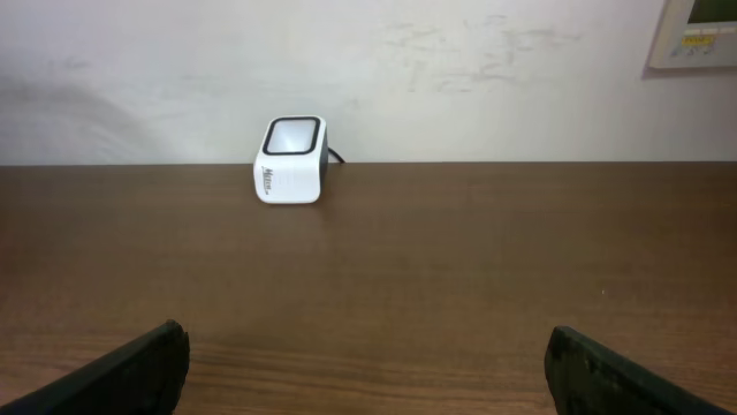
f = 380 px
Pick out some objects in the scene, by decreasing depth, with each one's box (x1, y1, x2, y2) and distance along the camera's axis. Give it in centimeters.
1. white wall-mounted control panel: [649, 0, 737, 69], 49.5 cm
2. white barcode scanner: [253, 116, 332, 204], 49.2 cm

